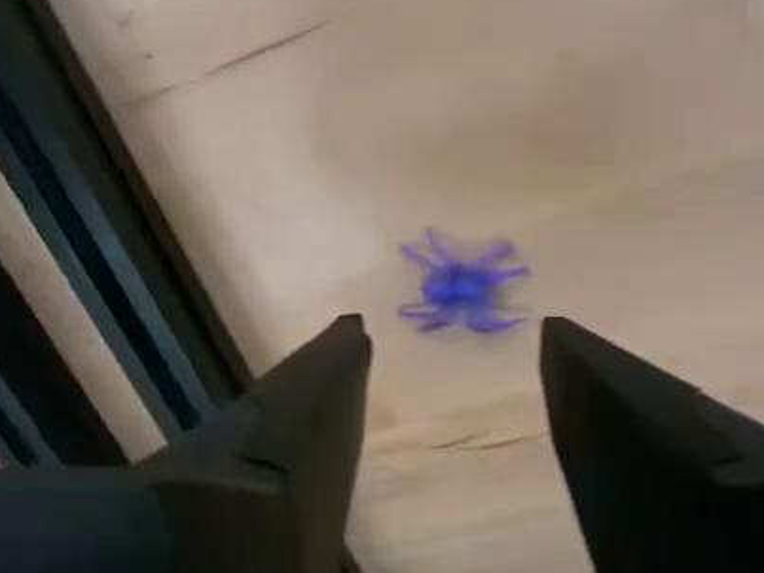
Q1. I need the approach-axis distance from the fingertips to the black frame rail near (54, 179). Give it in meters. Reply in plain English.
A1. The approach depth from the fingertips to the black frame rail near (54, 179) is about 0.041 meters.

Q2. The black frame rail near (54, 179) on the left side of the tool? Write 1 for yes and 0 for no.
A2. 1

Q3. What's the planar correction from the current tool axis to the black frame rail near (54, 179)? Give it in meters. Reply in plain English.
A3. The in-plane displacement from the gripper axis to the black frame rail near (54, 179) amounts to 0.092 meters left and 0.021 meters up.

